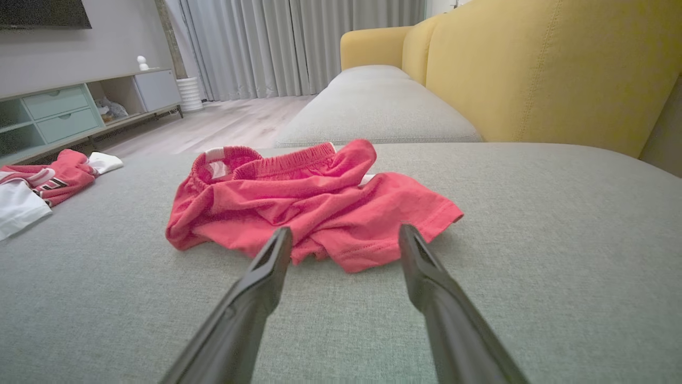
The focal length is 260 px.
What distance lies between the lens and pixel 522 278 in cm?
19.6

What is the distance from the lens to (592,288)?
0.608ft

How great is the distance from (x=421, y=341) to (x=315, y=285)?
85 millimetres

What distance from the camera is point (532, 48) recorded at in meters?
0.509

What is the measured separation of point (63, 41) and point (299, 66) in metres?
2.346

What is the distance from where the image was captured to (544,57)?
49.4 centimetres

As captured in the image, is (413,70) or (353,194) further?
(413,70)

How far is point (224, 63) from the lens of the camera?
354.0 centimetres

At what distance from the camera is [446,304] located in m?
0.072

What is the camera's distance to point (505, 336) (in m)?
0.165

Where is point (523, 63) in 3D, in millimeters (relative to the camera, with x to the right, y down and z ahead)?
(380, -313, 533)

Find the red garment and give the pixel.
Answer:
(309, 202)

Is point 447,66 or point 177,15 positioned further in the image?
point 177,15

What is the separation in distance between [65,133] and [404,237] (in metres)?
2.570

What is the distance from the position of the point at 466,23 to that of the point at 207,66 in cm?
379.0

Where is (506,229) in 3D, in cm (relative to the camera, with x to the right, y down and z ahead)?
(15.2, 1.4, 24.0)

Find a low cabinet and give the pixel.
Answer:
[64,106]

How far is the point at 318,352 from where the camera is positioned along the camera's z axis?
0.169m

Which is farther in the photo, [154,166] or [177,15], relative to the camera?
[177,15]
